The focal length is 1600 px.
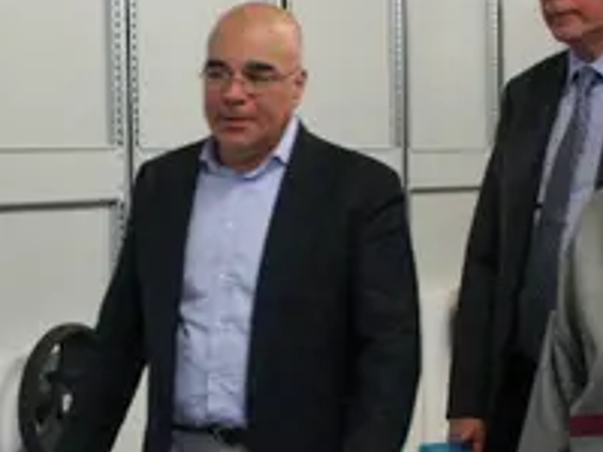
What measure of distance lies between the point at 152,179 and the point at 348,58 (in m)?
2.03

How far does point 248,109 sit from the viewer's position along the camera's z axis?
2.93 metres

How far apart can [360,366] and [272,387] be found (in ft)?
0.60

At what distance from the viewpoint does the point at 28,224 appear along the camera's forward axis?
12.2ft

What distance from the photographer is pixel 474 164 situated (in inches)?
231

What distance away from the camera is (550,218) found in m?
2.77

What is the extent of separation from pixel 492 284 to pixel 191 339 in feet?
1.81

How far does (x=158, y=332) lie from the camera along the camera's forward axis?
2.95 metres

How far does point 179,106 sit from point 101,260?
513 millimetres

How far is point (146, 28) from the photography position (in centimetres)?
409

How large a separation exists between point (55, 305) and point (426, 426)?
181cm

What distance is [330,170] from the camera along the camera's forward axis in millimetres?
2983

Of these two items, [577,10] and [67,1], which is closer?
[577,10]

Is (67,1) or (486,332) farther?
(67,1)

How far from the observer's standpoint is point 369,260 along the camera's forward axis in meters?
2.95

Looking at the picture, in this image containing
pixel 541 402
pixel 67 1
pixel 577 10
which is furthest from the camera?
pixel 67 1

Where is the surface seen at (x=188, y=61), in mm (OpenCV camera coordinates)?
(-301, -436, 4270)

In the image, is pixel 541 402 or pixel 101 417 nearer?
pixel 541 402

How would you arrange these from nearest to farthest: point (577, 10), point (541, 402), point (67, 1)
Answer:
point (541, 402) → point (577, 10) → point (67, 1)

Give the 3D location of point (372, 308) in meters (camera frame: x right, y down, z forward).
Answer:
(0.13, 0.15, 2.94)

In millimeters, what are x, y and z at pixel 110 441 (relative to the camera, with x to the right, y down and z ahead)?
(-379, 429, 3148)

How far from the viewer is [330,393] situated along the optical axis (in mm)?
2919

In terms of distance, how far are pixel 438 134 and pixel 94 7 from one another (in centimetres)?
200
